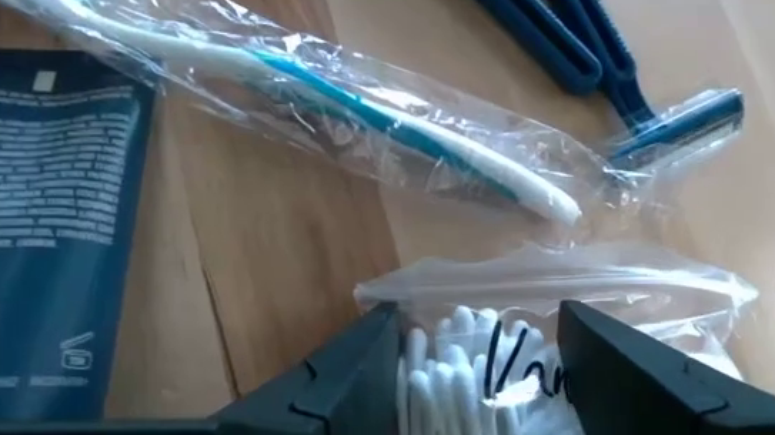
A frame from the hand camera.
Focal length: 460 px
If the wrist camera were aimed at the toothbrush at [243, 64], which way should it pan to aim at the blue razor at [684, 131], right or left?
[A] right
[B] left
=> A
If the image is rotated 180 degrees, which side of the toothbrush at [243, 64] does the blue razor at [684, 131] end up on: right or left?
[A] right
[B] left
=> B
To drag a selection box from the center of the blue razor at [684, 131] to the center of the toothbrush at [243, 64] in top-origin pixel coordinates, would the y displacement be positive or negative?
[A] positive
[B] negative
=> B
